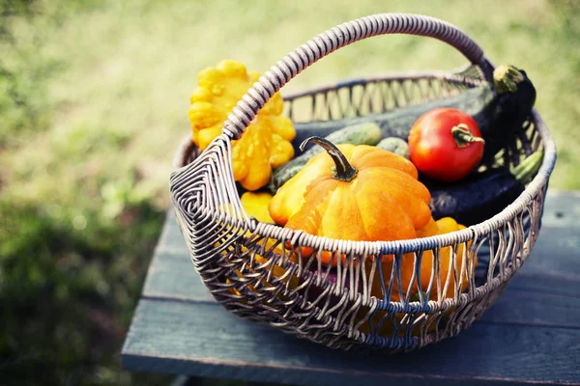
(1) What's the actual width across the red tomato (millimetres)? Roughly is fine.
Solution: 80
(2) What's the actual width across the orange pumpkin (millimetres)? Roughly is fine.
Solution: 150
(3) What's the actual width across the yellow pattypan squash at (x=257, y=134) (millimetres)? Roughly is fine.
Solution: 134
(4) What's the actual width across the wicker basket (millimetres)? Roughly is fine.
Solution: 341
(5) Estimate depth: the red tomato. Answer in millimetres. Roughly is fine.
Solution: 832
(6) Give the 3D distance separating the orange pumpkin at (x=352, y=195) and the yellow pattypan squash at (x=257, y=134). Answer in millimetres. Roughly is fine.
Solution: 166
